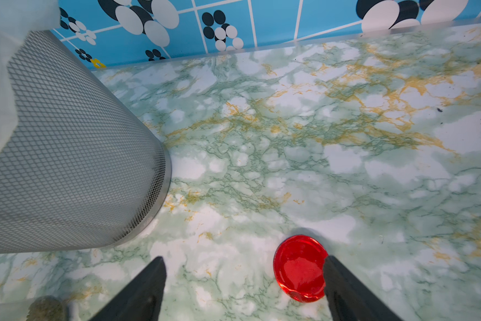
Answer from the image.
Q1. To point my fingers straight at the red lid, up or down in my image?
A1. Down.

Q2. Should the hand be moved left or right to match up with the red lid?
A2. Right.

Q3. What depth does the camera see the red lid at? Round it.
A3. 8 in.

